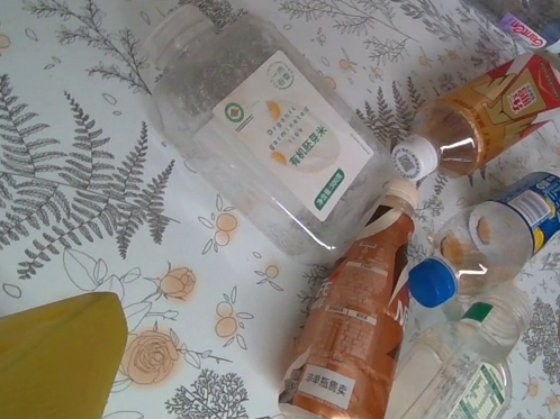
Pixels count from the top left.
[request] Sweeping your eyes across the image from left to right, which do you reach first, the orange bottle @ (341, 374) or the white-labelled bottle @ (453, 374)? Return JSON.
[reply] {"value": "the orange bottle"}
[request] If I tell the robot to shift its gripper leftward in the camera frame, will that help it reach the white-labelled bottle @ (453, 374)? Return JSON.
[reply] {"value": "no"}
